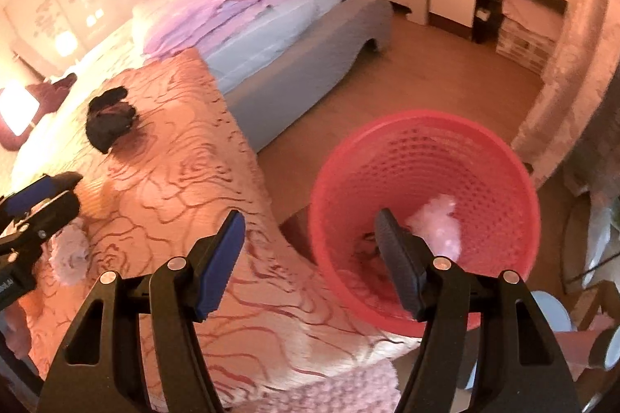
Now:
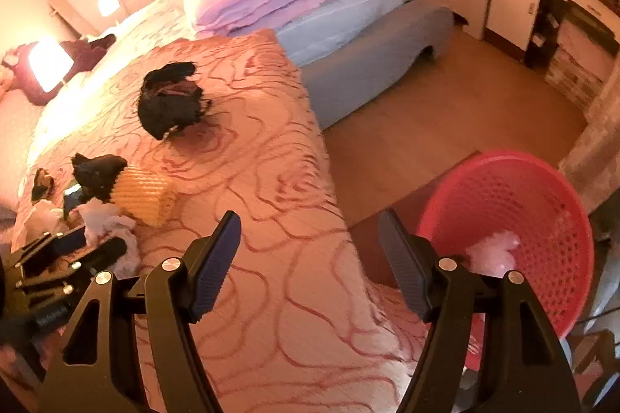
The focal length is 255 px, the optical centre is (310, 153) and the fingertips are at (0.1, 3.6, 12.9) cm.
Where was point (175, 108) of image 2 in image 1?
[109, 124]
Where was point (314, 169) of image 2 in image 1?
[209, 153]
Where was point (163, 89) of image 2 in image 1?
[101, 110]
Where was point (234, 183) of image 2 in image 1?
[153, 174]
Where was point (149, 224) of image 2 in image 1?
[95, 218]
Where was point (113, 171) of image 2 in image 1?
[71, 184]
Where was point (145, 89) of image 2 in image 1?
[88, 114]
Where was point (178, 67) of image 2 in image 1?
[114, 92]
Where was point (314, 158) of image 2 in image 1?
[213, 145]
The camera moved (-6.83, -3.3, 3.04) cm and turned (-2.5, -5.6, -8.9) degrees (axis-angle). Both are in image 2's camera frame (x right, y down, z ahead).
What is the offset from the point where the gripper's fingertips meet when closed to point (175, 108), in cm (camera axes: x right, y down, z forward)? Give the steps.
Match in image 1: (109, 124)
Lens distortion: too large to triangulate
Depth by eye ≈ 19.3 cm
Right of the camera ≈ -11.6 cm
Down from the camera ≈ -3.9 cm
Offset = (right, down, depth) - fingertips = (-11.6, -3.9, 19.3) - (0.1, 3.6, 12.9) = (-11.7, -7.5, 6.4) cm
Between the fingers? no
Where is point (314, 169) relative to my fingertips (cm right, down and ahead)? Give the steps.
Match in image 1: (209, 153)
Lens distortion: too large to triangulate
Depth by eye ≈ 18.7 cm
Right of the camera = (x - centre x) * depth / focal length = (314 - 310) * 18.7 / 255 = 0.3 cm
Down from the camera = (y - centre y) * depth / focal length = (169 - 153) * 18.7 / 255 = 1.2 cm
Offset = (right, down, depth) - fingertips = (0.3, 1.2, 18.7) - (0.1, 3.6, 12.9) = (0.2, -2.4, 5.8) cm
Between the fingers? no
